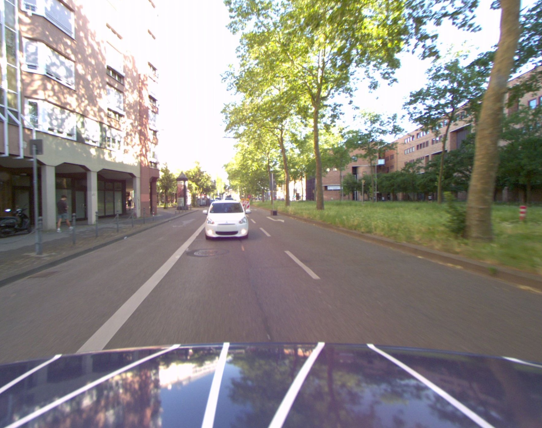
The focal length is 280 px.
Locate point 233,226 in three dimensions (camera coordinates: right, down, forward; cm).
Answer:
(-140, 45, 996)

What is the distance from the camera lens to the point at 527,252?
23.7 feet

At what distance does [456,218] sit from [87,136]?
17.1 m

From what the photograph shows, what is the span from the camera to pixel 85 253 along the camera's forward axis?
7.84 m

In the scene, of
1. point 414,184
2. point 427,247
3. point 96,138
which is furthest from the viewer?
point 414,184

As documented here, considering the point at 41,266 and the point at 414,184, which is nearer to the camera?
the point at 41,266

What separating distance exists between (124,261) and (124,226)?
9.41 m

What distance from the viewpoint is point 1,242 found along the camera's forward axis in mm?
9262

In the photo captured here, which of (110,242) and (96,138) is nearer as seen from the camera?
(110,242)

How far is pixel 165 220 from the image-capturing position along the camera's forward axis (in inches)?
780

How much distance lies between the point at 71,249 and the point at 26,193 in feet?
31.8

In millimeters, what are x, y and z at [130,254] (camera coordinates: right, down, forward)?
(-4536, 1285, 8390)

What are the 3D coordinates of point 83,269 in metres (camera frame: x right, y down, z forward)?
(-4.76, 1.41, 6.48)

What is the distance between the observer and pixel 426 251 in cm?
793

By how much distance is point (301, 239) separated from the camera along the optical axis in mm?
11227

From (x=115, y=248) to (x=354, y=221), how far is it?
9.90 m

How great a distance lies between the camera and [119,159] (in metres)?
17.3

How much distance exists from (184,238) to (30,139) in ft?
26.3

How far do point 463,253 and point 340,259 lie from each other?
105 inches

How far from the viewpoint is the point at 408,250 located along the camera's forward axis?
831cm

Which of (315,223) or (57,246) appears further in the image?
(315,223)

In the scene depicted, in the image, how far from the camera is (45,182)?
37.7 ft

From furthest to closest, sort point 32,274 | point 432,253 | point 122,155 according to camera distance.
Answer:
point 122,155
point 432,253
point 32,274
